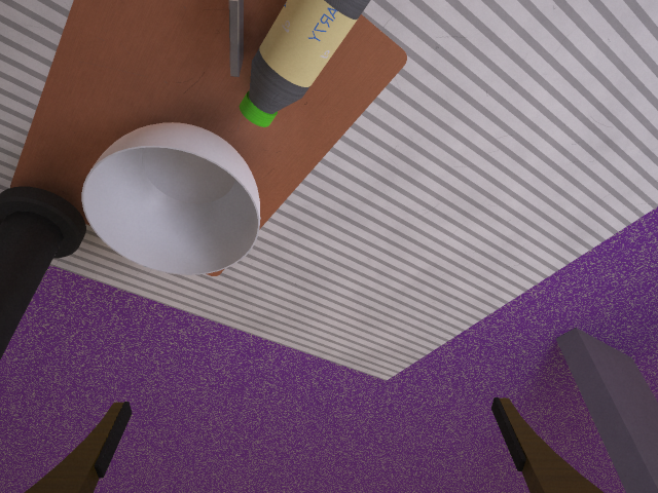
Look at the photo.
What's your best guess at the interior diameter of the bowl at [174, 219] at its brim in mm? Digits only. 147
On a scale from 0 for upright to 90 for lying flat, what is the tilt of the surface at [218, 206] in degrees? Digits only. 40
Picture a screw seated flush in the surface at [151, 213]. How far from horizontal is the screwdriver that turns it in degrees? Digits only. 31
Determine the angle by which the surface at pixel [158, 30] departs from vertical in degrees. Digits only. 90
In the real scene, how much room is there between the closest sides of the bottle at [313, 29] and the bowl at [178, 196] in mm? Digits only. 30
